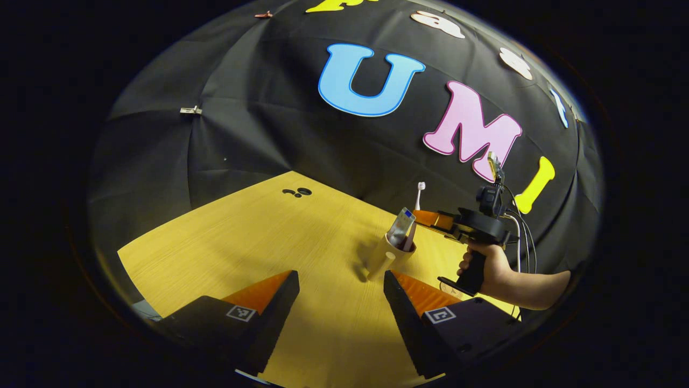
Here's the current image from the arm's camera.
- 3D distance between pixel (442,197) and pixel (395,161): 0.23 m
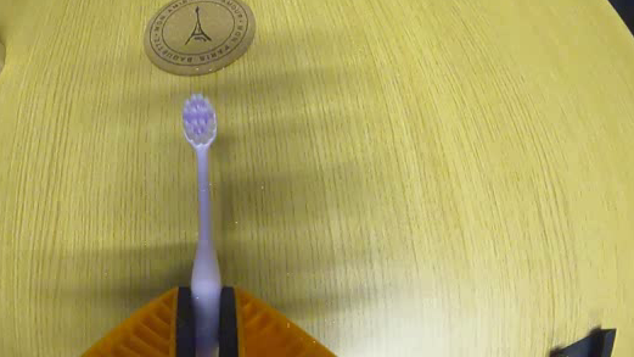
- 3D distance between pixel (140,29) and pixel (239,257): 0.22 m
